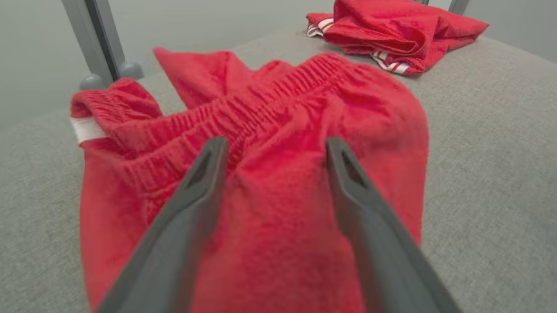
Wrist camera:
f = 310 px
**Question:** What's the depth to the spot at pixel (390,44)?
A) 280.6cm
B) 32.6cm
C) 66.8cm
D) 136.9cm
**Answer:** B) 32.6cm

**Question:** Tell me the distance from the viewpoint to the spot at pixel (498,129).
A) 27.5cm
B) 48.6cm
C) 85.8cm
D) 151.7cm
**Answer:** A) 27.5cm

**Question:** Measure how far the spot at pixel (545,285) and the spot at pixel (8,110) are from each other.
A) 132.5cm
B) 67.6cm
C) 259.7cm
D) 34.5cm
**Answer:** B) 67.6cm

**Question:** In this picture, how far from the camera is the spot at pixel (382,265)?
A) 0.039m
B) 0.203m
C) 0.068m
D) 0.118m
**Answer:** C) 0.068m

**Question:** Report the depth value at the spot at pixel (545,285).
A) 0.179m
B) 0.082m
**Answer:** A) 0.179m

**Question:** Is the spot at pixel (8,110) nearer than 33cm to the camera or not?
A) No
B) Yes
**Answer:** A) No

